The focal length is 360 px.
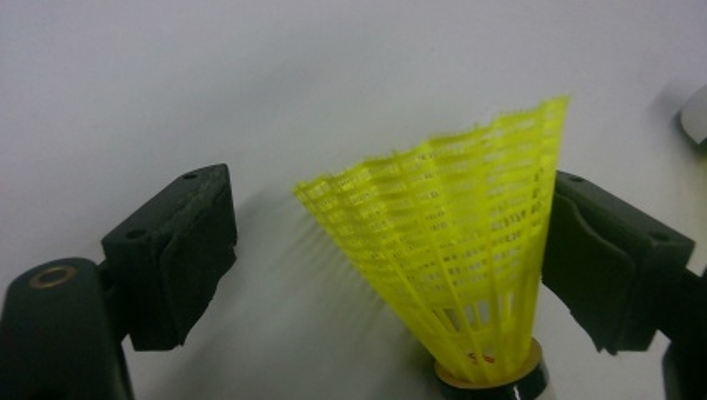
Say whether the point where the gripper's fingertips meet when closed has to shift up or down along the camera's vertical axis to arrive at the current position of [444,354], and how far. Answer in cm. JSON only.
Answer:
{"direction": "down", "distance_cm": 3.3}

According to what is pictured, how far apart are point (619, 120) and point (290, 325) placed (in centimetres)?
14.9

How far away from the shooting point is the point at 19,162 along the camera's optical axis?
0.334 ft

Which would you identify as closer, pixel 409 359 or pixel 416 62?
pixel 409 359

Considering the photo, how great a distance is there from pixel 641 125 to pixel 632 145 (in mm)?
11

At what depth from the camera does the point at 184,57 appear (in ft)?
0.39

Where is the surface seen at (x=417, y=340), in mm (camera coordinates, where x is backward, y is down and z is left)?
(-107, 42, -19)

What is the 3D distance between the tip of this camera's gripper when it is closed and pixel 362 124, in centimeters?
3.2

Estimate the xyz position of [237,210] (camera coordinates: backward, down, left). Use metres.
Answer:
(-0.109, 0.003, 0.035)

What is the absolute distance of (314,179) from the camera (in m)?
0.12

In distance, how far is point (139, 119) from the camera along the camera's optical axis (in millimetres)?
111

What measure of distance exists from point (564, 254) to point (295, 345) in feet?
0.24

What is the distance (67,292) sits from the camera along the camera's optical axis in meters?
0.06

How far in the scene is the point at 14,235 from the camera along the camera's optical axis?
9.7 cm

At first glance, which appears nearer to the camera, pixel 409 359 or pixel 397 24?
pixel 409 359

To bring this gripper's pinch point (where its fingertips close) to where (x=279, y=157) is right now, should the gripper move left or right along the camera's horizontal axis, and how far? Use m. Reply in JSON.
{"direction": "left", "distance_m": 0.034}

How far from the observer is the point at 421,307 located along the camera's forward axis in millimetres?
77

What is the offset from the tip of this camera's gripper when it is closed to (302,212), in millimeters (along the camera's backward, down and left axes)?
(0, 2, 26)

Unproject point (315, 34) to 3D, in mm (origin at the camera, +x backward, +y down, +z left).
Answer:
(-132, -61, 14)

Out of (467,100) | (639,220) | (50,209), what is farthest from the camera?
(467,100)

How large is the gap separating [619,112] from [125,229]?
176 mm

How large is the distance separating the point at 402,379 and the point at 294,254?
1.88 inches

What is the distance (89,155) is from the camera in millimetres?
106

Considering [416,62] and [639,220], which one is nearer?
[639,220]

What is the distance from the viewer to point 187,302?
0.07 meters

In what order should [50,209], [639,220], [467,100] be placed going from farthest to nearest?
1. [467,100]
2. [50,209]
3. [639,220]

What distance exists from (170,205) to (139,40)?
77 mm
